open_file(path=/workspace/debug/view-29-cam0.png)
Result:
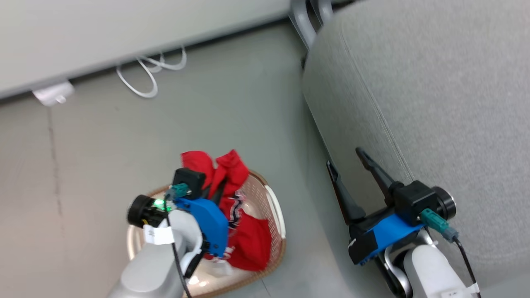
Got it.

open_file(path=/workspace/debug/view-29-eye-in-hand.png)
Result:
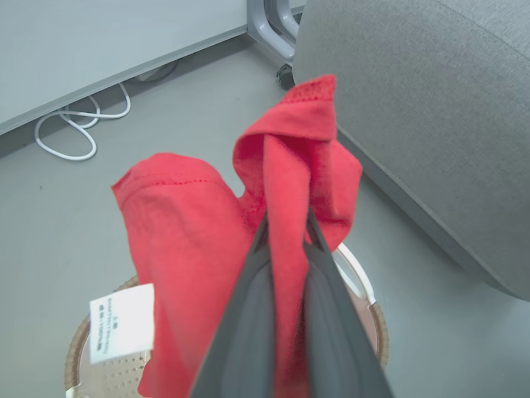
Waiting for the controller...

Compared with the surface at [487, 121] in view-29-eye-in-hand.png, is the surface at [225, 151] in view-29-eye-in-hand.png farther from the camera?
Yes
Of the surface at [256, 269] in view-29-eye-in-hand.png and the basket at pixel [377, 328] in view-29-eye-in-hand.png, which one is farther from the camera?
The basket at pixel [377, 328] in view-29-eye-in-hand.png
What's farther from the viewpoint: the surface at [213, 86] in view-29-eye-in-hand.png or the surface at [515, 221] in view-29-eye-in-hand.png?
The surface at [213, 86] in view-29-eye-in-hand.png
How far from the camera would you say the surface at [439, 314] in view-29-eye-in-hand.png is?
413mm
